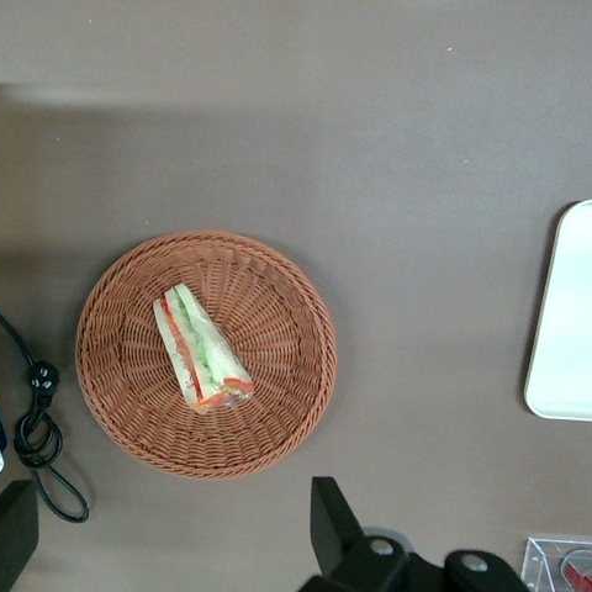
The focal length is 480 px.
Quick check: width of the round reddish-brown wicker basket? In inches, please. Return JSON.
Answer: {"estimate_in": 11.5}
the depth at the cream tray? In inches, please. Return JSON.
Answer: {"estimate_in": 22.2}
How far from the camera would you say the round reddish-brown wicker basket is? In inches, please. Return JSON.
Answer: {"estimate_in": 22.4}
